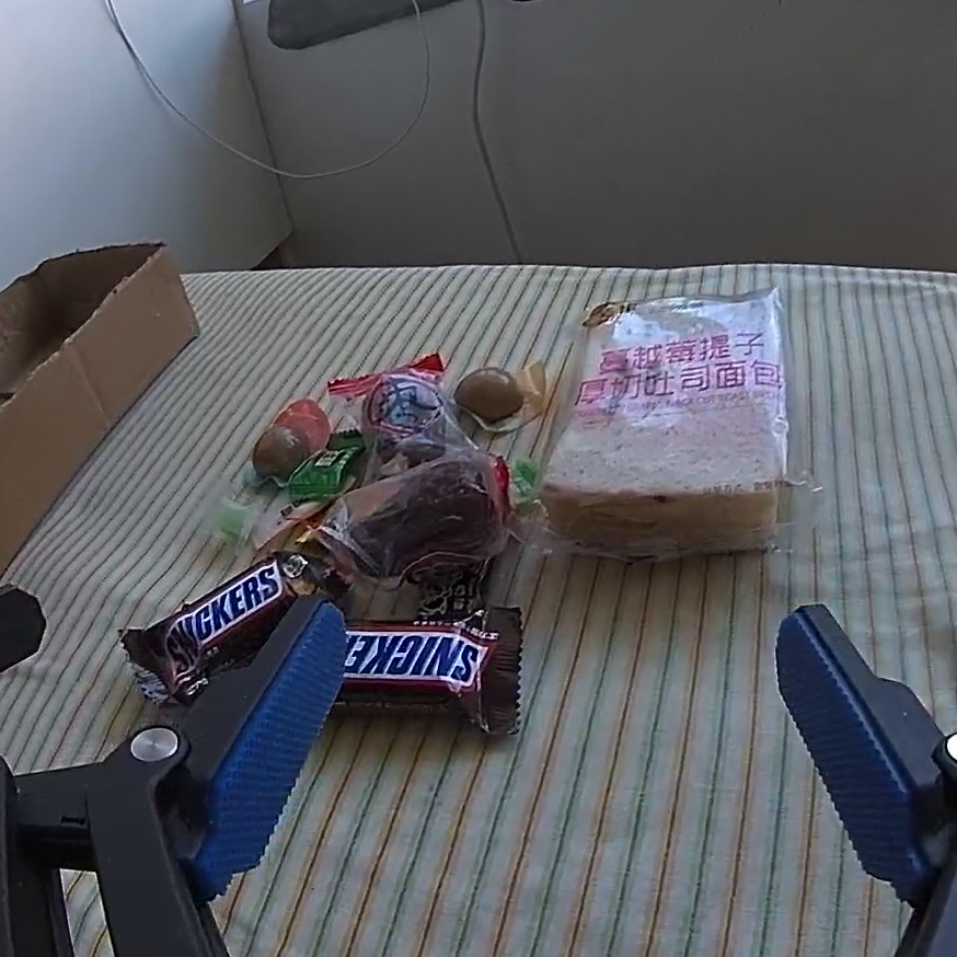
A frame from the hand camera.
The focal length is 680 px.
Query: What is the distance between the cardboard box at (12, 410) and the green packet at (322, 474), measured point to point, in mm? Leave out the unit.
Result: 163
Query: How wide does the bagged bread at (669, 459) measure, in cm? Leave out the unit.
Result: 7.8
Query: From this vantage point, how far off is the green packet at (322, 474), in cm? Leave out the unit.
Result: 26.3
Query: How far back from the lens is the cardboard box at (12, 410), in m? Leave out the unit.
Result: 0.241
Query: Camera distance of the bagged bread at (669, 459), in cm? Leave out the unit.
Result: 21.7
